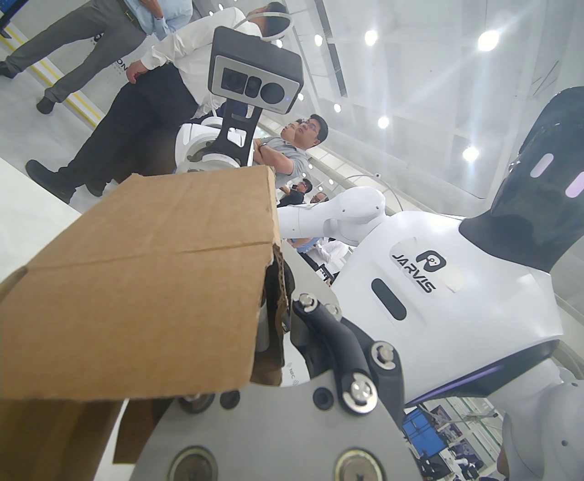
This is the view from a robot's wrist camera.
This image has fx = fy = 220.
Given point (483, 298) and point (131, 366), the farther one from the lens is point (483, 298).
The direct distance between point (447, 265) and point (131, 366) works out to 1.1 feet.
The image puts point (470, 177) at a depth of 12.6 feet.
